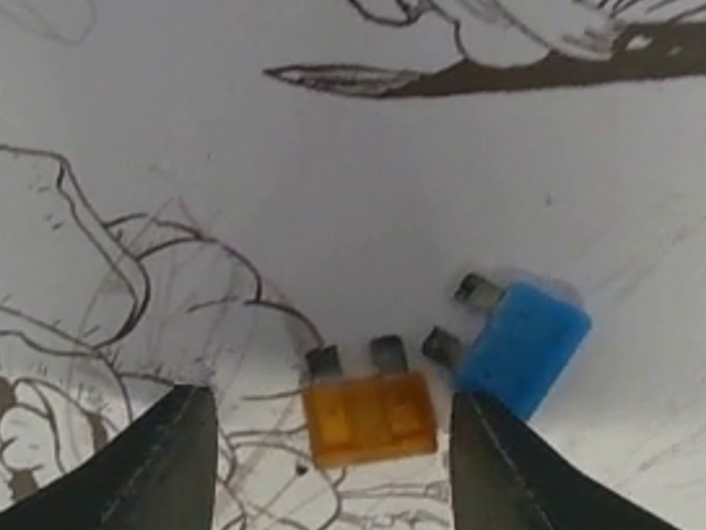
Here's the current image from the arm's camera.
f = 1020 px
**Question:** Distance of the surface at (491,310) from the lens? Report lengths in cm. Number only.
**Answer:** 14.7

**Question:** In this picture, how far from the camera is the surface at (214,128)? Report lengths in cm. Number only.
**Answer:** 14.0

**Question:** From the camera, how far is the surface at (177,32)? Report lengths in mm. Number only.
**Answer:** 136

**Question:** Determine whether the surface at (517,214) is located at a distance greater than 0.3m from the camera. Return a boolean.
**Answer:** False

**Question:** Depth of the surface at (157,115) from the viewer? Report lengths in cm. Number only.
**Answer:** 14.0

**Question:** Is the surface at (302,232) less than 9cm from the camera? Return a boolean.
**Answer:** False

